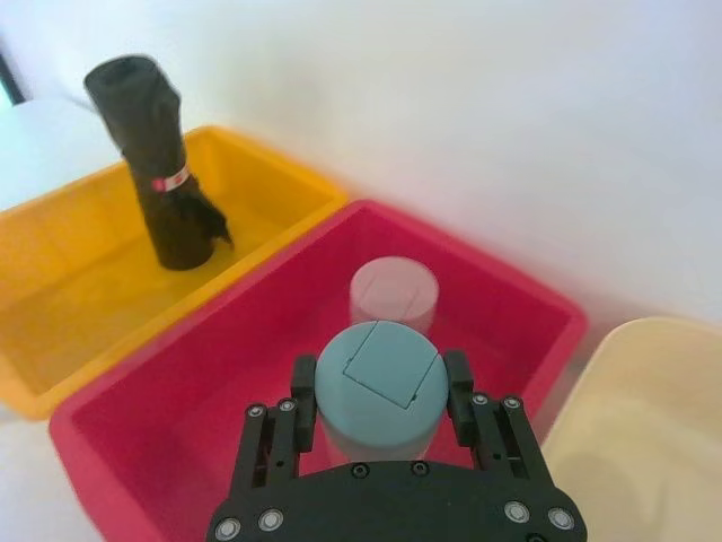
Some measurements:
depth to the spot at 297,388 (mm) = 157
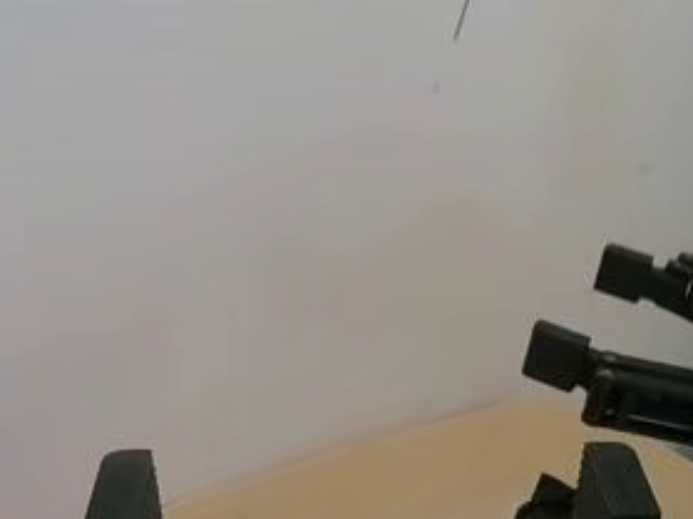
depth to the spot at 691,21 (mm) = 628
